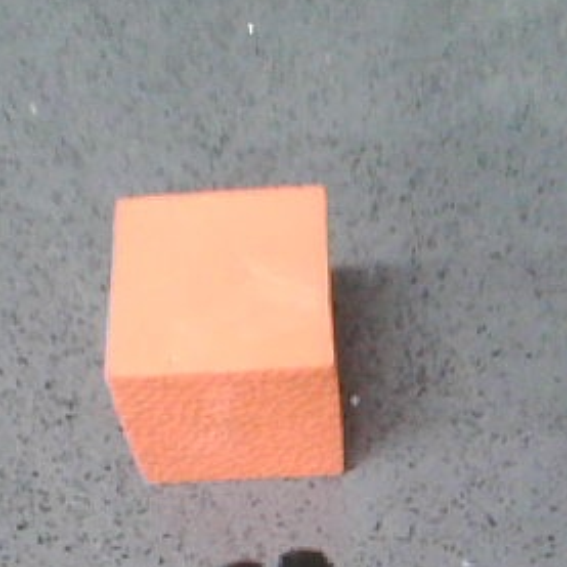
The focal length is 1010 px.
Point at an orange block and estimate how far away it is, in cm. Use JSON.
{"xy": [222, 363], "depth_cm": 25.1}
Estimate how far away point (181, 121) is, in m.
0.392
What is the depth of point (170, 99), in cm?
40.0
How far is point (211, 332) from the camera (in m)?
0.257
